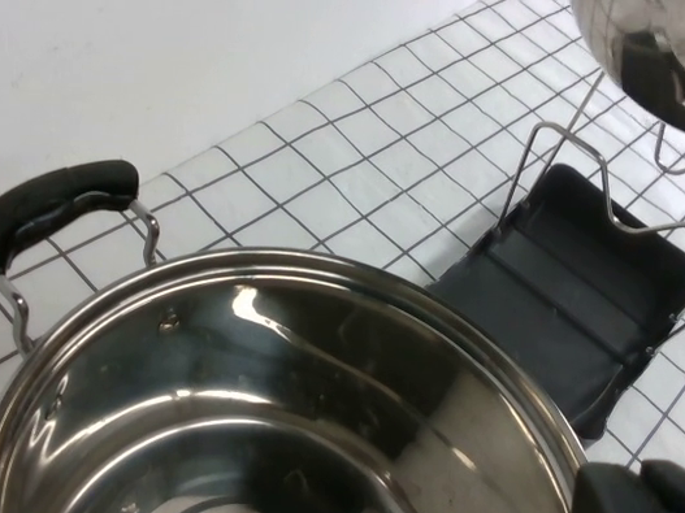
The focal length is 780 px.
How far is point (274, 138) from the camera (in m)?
0.57
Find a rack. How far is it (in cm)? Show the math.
Location: (579, 287)
Edge pixels: (512, 178), (672, 337)
Apparent size = √((672 − 512)² + (337 − 178)²) = 226 px
Real size ≈ 16.7 cm
Depth = focal length × real size ÷ apparent size = 780 × 16.7 ÷ 226 = 57.6 cm
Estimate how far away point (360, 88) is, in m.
0.64
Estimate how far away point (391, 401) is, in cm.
37.0
